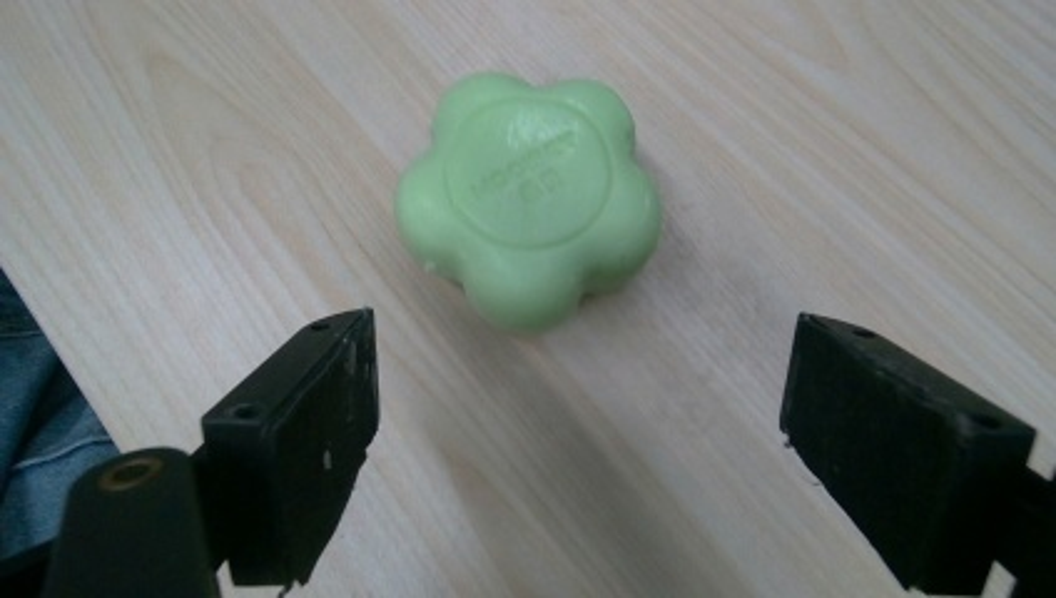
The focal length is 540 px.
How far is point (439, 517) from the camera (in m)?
0.14
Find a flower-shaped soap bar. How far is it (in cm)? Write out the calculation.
Position in the image: (529, 205)
Edges: (441, 101), (621, 281)
Size in pixels = sqrt((621 - 441)^2 + (281 - 101)^2) = 255 px
Actual size ≈ 6.3 cm
Distance from the camera = focal length * actual size / size in pixels = 540 * 6.3 / 255 = 13.3 cm
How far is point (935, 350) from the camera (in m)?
0.15
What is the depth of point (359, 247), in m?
0.16
